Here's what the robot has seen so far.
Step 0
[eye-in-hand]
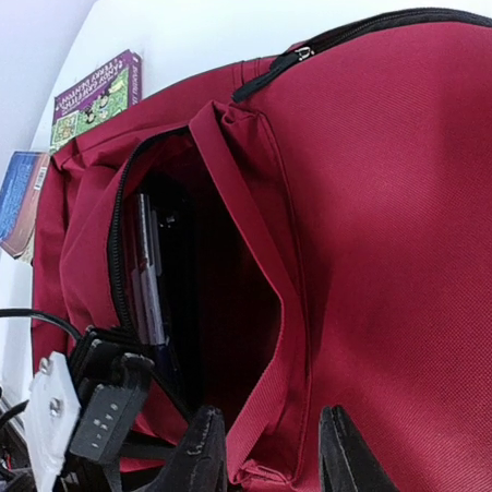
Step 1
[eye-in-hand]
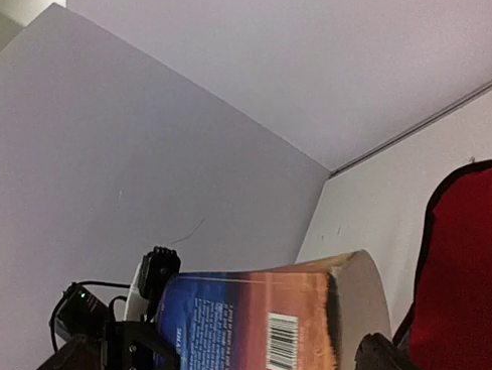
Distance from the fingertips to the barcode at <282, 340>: 4 inches.
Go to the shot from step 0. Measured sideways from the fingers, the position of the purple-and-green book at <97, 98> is 8 inches to the left.
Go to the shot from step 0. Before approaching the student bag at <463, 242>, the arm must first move 3 inches to the right and 1 inch up.
